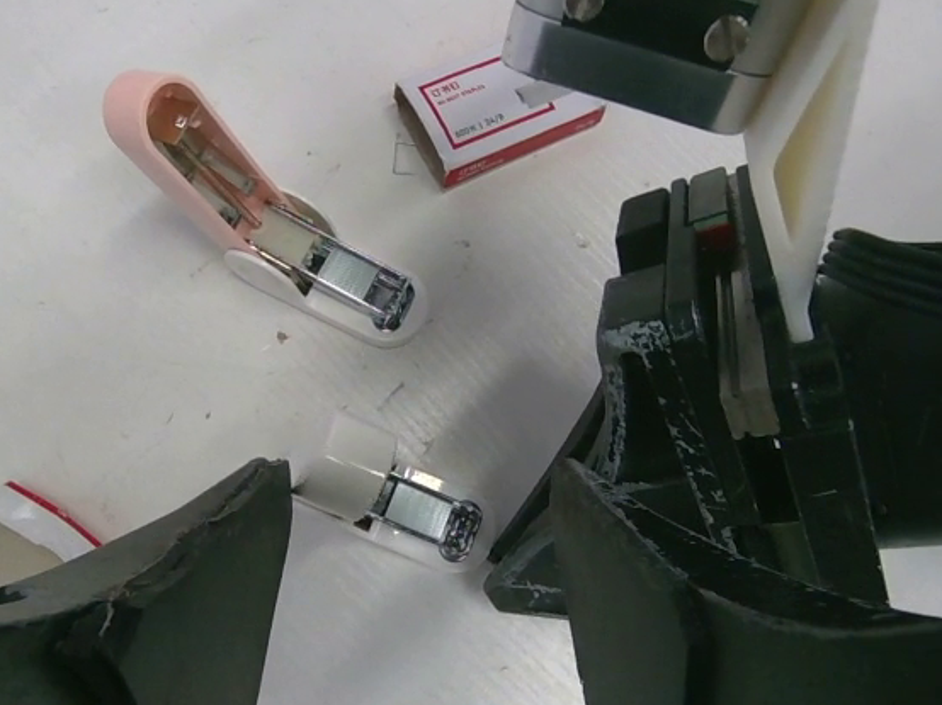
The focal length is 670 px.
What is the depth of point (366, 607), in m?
0.211
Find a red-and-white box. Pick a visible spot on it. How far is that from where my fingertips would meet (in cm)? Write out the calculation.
Where the fingertips would meet: pixel (419, 475), depth ≈ 14.9 cm
Red-and-white box: pixel (473, 114), depth ≈ 23.1 cm
Ahead = object depth - fingertip depth = 23.1 - 14.9 = 8.2 cm
Right of the fingertips ≈ 1.9 cm
Down from the fingertips ≈ -11.5 cm
Straight-line distance = sqrt(ahead^2 + right^2 + down^2) = sqrt(8.2^2 + 1.9^2 + (-11.5)^2) = 14.3 cm
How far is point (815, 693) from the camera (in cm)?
5.1
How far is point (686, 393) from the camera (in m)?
0.110
